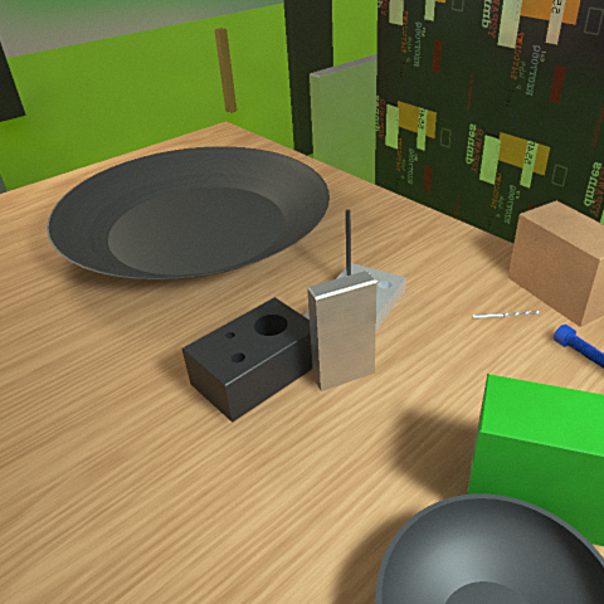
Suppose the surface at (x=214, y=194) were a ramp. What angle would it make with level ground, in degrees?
0 degrees

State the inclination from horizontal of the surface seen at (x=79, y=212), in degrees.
32 degrees

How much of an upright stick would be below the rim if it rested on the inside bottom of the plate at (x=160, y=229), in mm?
29 millimeters

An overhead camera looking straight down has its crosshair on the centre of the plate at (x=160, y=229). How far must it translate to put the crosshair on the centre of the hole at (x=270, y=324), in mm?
220 millimeters

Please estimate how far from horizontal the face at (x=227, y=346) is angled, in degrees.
0 degrees

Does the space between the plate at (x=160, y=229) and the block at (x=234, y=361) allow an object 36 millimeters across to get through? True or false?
True

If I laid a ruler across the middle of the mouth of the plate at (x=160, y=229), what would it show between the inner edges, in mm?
266 millimeters

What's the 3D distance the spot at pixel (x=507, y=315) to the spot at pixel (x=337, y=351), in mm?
160 millimeters

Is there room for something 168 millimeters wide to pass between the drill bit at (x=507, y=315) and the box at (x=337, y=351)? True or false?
False

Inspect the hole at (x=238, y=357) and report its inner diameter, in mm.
10 millimeters

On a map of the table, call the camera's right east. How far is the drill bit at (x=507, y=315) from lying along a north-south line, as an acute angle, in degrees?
89 degrees

